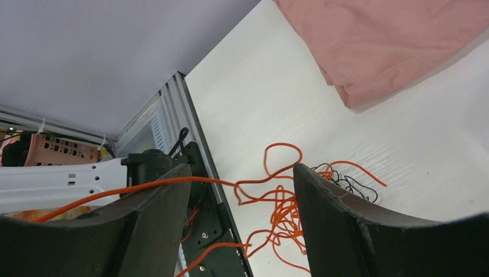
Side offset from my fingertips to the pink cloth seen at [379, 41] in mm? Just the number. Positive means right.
180
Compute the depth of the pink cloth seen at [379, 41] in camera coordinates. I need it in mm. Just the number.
323
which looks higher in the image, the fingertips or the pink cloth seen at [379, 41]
the pink cloth seen at [379, 41]
